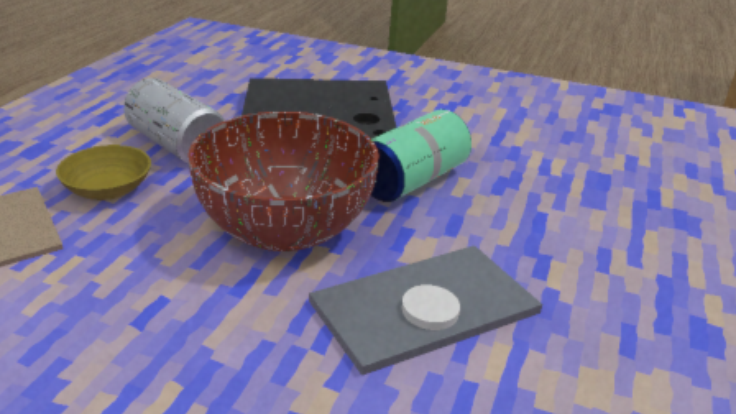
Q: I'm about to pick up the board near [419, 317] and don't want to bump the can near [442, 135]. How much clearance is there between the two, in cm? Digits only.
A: 8.9
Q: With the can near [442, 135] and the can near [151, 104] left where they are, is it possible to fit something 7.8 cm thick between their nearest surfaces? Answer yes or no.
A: yes
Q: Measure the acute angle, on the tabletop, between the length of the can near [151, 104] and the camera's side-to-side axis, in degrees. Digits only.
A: 44
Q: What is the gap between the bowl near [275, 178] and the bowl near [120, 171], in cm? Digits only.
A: 6.9
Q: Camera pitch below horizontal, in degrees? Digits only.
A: 32
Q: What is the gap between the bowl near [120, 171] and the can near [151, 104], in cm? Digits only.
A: 2.8
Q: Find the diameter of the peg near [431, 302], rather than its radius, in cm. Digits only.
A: 4.5
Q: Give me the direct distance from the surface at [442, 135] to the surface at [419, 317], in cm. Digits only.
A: 24.6
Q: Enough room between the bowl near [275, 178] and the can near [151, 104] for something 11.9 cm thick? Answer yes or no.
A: no
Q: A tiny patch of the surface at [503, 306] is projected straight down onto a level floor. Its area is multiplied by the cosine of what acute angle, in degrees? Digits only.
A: 1
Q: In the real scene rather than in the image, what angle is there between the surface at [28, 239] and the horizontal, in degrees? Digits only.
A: 9
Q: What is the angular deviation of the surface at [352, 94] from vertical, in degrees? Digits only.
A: 90
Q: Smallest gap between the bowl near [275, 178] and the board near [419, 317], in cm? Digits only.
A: 4.5
